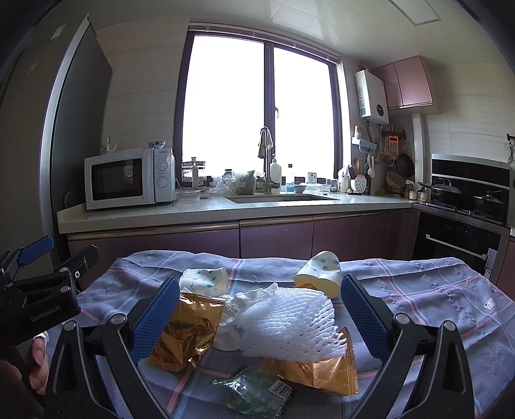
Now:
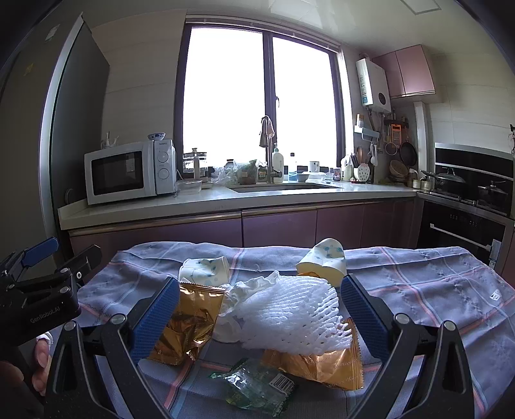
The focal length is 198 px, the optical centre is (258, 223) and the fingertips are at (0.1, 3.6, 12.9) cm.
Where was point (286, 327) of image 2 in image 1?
[285, 336]
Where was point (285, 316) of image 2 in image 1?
[283, 325]
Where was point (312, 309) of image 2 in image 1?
[309, 319]
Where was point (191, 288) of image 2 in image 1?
[192, 298]
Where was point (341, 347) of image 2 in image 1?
[337, 355]
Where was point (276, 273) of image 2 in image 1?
[274, 285]
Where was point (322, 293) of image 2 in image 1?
[319, 305]
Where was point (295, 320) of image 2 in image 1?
[293, 330]
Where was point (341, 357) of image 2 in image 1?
[336, 364]
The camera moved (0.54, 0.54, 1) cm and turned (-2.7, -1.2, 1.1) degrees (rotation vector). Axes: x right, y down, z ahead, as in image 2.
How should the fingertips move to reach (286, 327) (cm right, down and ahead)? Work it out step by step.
Same point in image 1: (285, 336)
Lens distortion: too large to triangulate
Depth ≈ 14.9 cm
Right of the camera ≈ 2.4 cm
Down from the camera ≈ 8.8 cm
Offset = (right, down, depth) - fingertips = (2.4, 8.8, 14.9) - (0.1, 3.6, 12.9) = (2.3, 5.2, 2.0) cm
Between the fingers? no
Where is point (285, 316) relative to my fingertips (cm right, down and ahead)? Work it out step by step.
Same point in image 1: (283, 325)
Lens distortion: too large to triangulate
Depth ≈ 15.5 cm
Right of the camera ≈ 2.2 cm
Down from the camera ≈ 7.9 cm
Offset = (right, down, depth) - fingertips = (2.2, 7.9, 15.5) - (0.1, 3.6, 12.9) = (2.1, 4.3, 2.6) cm
Between the fingers? no
